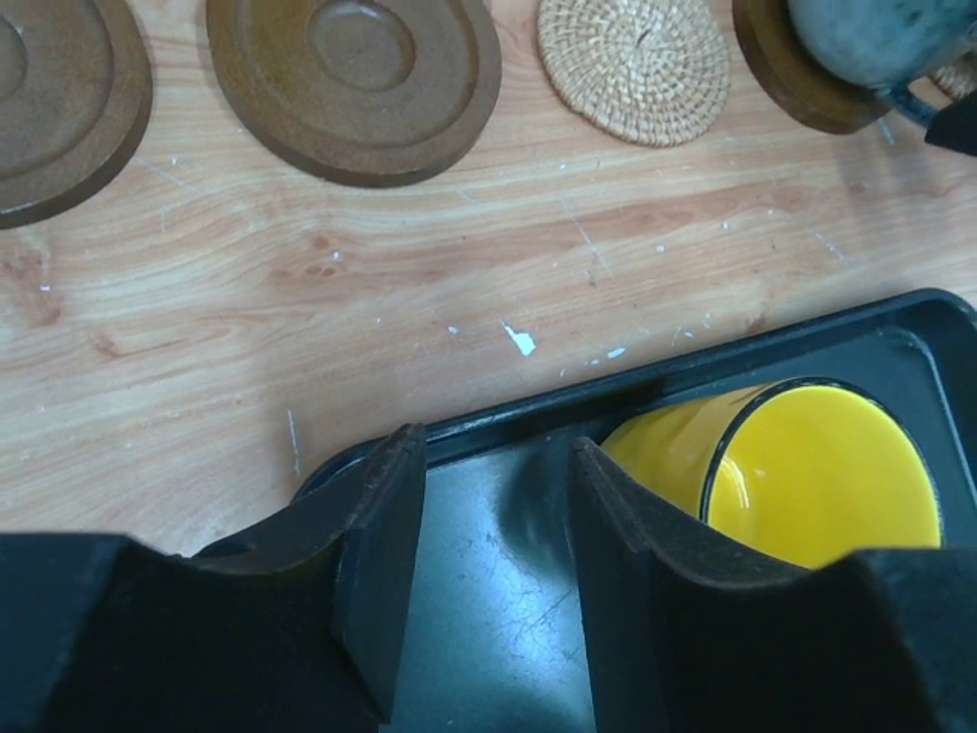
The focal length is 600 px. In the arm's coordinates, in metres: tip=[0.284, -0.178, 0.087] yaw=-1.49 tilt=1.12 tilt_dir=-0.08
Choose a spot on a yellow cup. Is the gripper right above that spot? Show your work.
Yellow cup: at (825, 474)
Spot straight below the gripper: (437, 462)
Error right in the image ~ 0.130 m
Error up in the image ~ -0.002 m
Image right, in the arm's axes = (cos(yaw), sin(yaw)) = (cos(-1.49), sin(-1.49)) = (0.081, -0.997)
Image up, in the arm's axes = (-sin(yaw), cos(yaw)) = (0.997, 0.081)
Move = error right * image right + error up * image up = 0.130 * (0.081, -0.997) + (-0.002) * (0.997, 0.081) = (0.009, -0.130) m
Goal = tip + move = (0.284, -0.178) + (0.009, -0.130) = (0.293, -0.308) m
Length of the move = sqrt(0.009**2 + (-0.130)**2) = 0.130 m
Lined up (within 0.02 m)? 0.130 >= 0.02, so no
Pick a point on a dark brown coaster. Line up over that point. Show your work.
Dark brown coaster: at (794, 84)
Spot straight below the gripper: (437, 462)
Error right in the image ~ 0.170 m
Error up in the image ~ 0.191 m
Image right, in the arm's axes = (cos(yaw), sin(yaw)) = (cos(-1.49), sin(-1.49)) = (0.081, -0.997)
Image up, in the arm's axes = (-sin(yaw), cos(yaw)) = (0.997, 0.081)
Move = error right * image right + error up * image up = 0.170 * (0.081, -0.997) + 0.191 * (0.997, 0.081) = (0.204, -0.154) m
Goal = tip + move = (0.284, -0.178) + (0.204, -0.154) = (0.488, -0.332) m
Length of the move = sqrt(0.204**2 + (-0.154)**2) = 0.256 m
Lined up before moving (within 0.02 m)? 0.256 >= 0.02, so no
